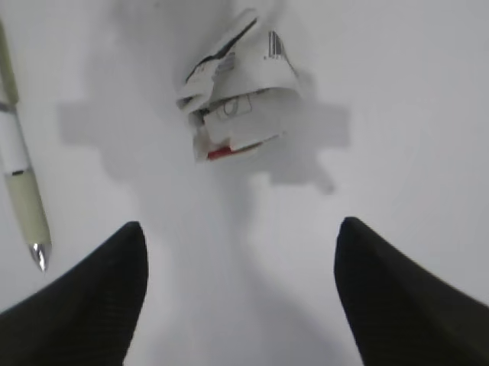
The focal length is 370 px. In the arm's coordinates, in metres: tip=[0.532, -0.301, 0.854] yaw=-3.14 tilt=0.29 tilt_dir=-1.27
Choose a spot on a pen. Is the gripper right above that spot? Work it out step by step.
Pen: at (23, 188)
Where the gripper would land: (252, 197)
Offset right in the picture ≈ -0.115 m
Offset up in the picture ≈ 0.005 m
Picture right, in the arm's axes = (cos(yaw), sin(yaw)) = (cos(-3.14), sin(-3.14)) = (-1.000, -0.002)
Picture up, in the arm's axes = (-sin(yaw), cos(yaw)) = (0.002, -1.000)
Move = offset right * picture right + offset up * picture up = -0.115 * (-1.000, -0.002) + 0.005 * (0.002, -1.000) = (0.115, -0.005) m
Target = tip + move = (0.532, -0.301) + (0.115, -0.005) = (0.647, -0.306) m
Length of the move = sqrt(0.115^2 + (-0.005)^2) = 0.115 m
Lined up (within 0.02 m)? 0.115 >= 0.02, so no
